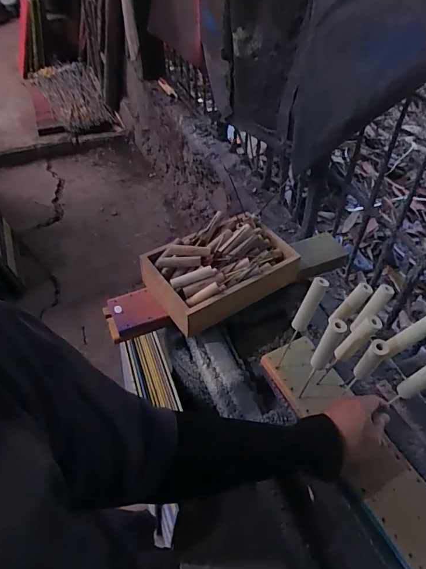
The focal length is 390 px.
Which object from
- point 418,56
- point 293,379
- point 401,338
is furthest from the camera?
point 418,56

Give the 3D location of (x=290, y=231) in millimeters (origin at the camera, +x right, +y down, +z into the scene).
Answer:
(324, -223, 1621)

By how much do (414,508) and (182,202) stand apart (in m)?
2.03

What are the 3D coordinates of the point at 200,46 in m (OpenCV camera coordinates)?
(-0.059, -1.139, 1.828)

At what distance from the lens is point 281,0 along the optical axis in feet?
3.55

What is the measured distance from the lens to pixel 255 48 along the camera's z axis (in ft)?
4.44

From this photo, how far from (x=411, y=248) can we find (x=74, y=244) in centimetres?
186.2

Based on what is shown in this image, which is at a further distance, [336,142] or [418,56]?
[336,142]

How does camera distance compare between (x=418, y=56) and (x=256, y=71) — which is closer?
(x=418, y=56)

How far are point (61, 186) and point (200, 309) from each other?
2265 mm

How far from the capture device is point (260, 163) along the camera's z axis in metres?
2.46

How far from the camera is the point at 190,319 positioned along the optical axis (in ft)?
2.34

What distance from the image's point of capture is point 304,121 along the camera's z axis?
3.644ft

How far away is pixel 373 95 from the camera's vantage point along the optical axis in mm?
842

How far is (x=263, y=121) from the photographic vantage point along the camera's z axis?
1.49 meters

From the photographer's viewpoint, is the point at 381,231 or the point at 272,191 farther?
the point at 381,231

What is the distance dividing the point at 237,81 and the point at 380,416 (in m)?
1.44

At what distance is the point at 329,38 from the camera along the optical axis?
93.1 cm

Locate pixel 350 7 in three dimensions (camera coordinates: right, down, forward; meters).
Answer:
(0.295, -0.595, 0.815)

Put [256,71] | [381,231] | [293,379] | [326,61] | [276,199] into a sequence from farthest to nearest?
[381,231], [276,199], [256,71], [326,61], [293,379]

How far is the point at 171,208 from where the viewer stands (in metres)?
2.38

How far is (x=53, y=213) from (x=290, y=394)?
2250mm

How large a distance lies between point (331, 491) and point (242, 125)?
1.40 meters
